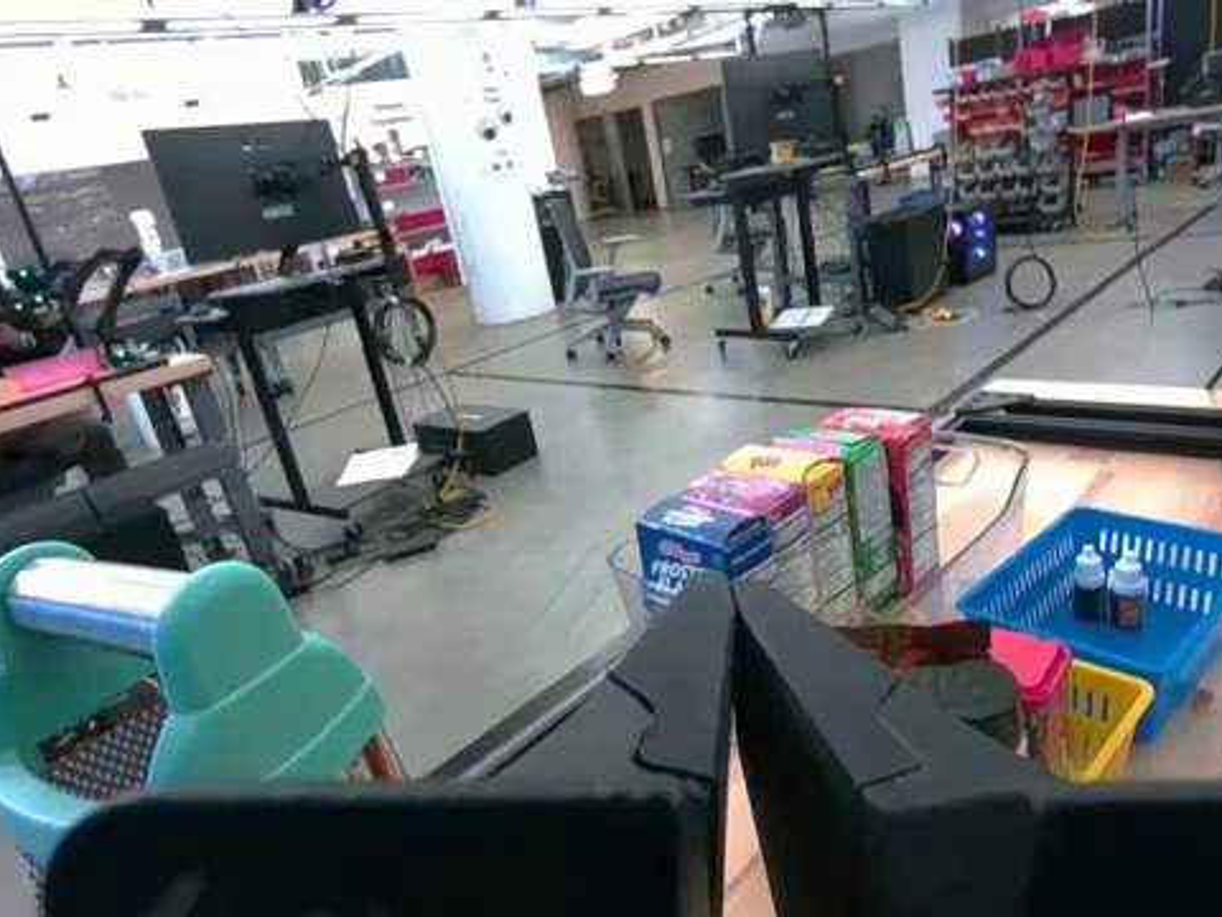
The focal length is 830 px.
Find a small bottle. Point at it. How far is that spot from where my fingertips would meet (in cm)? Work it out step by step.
Where the fingertips would meet: at (730, 611), depth ≈ 11.0 cm
Small bottle: at (1123, 574), depth ≈ 48.9 cm
Forward = object depth − fingertip depth = 48.9 − 11.0 = 37.9 cm
Right of the fingertips ≈ 27.0 cm
Down from the fingertips ≈ 4.5 cm
Distance = √(forward² + right² + down²) = √(37.9² + 27.0² + 4.5²) = 46.8 cm
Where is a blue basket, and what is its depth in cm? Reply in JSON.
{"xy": [1197, 561], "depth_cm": 47.8}
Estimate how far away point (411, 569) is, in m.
2.392
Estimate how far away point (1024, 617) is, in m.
0.494
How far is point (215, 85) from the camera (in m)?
3.680
